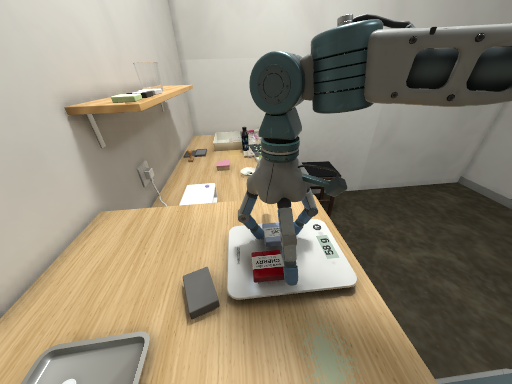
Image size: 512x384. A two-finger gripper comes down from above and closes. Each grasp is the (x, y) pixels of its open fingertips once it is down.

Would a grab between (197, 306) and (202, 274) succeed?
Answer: No

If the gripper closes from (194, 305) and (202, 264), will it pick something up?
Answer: No

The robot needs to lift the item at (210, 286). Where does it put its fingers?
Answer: [[180, 301], [220, 284]]

